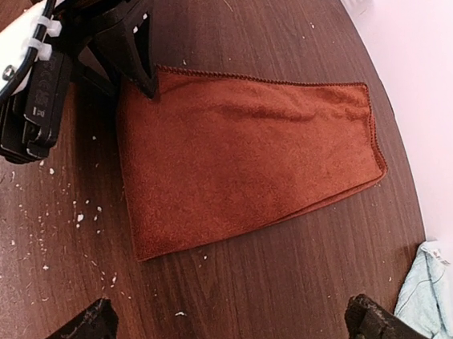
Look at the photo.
the rust-red towel at pixel (240, 157) offset from gripper (L/R): 9 millimeters right
the pale-blue towel at pixel (426, 293) offset from gripper (L/R): 322 millimeters right
